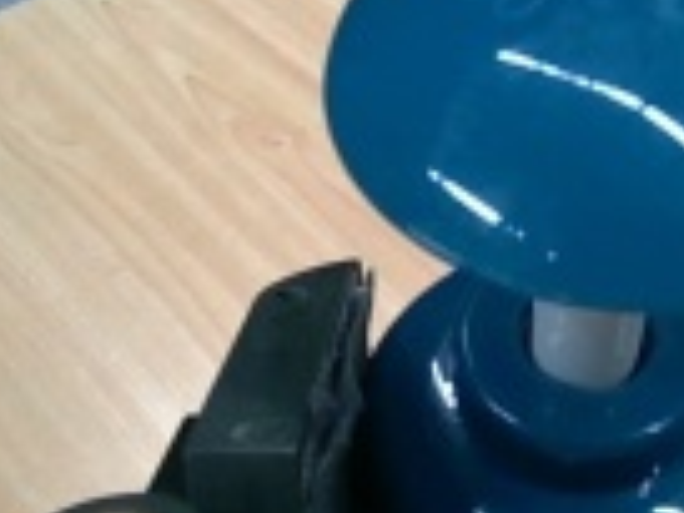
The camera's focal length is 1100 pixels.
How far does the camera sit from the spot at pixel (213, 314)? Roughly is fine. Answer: 42 cm
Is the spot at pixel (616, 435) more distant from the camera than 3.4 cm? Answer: Yep
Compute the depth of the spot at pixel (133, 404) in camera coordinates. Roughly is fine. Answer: 40 cm
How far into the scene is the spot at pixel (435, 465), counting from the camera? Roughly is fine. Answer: 8 cm
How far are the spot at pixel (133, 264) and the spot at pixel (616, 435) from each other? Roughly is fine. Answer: 38 cm
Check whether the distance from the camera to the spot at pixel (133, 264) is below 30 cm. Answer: Nope
